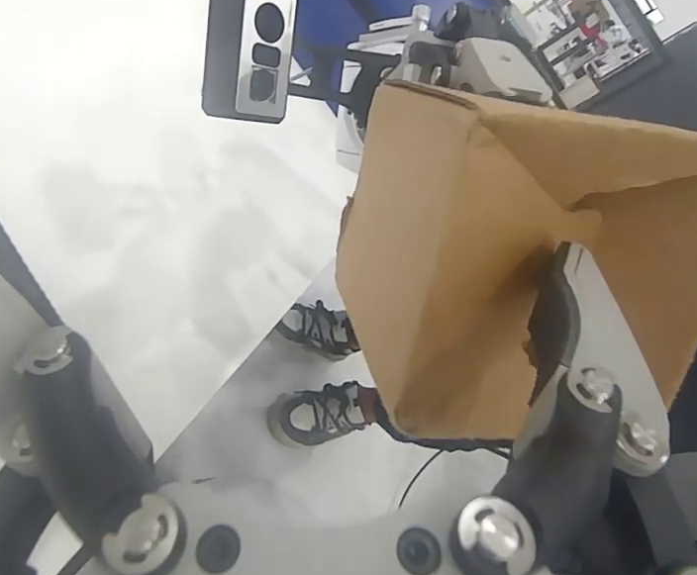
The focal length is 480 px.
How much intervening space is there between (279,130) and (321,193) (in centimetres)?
8.5

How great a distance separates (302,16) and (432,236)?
0.611 metres

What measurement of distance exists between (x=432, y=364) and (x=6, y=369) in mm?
91

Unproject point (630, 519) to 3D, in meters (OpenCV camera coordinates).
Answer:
(0.045, 0.037, 0.080)

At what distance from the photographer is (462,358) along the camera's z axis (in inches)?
4.99

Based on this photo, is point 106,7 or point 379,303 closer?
point 379,303

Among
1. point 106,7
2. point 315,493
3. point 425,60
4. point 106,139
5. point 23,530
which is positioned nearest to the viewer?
point 23,530

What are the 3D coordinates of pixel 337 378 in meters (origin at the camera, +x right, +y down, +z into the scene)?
(-0.034, 0.263, 1.429)

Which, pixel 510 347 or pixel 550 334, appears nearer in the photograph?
pixel 550 334

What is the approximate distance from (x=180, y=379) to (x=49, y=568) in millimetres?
123

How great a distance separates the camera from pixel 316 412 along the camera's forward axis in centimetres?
124.5

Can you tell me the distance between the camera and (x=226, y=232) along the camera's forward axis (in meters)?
0.403

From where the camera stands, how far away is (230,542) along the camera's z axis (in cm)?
6.2

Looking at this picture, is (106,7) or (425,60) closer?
(425,60)

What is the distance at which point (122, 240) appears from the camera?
327mm

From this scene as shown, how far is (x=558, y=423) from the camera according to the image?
79mm

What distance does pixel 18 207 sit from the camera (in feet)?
0.919

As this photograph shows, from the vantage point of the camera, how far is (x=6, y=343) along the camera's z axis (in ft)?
0.238

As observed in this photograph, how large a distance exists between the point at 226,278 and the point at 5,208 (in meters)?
0.164

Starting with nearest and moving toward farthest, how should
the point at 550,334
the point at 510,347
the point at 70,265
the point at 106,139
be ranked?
the point at 550,334
the point at 510,347
the point at 70,265
the point at 106,139

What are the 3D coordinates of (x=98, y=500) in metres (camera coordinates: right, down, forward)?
(-0.032, 0.028, 0.062)

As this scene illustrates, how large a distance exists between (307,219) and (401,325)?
377 mm

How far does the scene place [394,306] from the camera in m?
0.131
